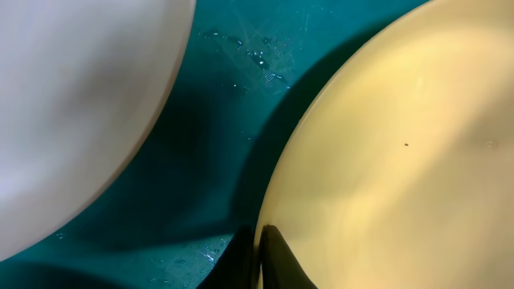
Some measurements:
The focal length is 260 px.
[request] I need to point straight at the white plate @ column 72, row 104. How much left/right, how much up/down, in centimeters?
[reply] left: 5.7, up: 4.8
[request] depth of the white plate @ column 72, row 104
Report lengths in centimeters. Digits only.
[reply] 8.1
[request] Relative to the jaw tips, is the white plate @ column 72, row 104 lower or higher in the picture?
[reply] higher
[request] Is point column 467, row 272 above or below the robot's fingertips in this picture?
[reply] below
